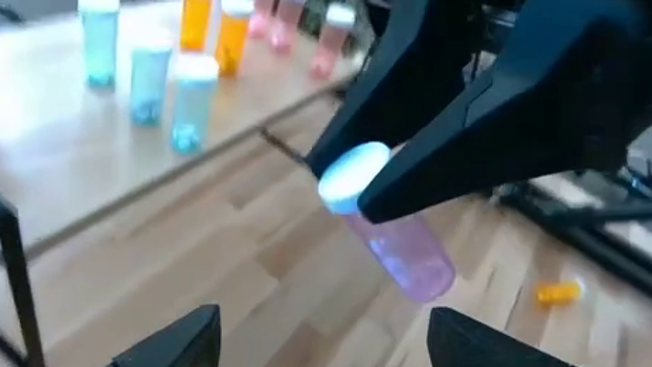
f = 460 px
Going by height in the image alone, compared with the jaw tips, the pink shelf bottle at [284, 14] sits higher.
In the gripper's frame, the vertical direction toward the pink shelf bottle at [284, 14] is up.
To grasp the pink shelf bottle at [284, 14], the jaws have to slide left.
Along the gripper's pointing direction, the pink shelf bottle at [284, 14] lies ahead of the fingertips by 40.7 cm.
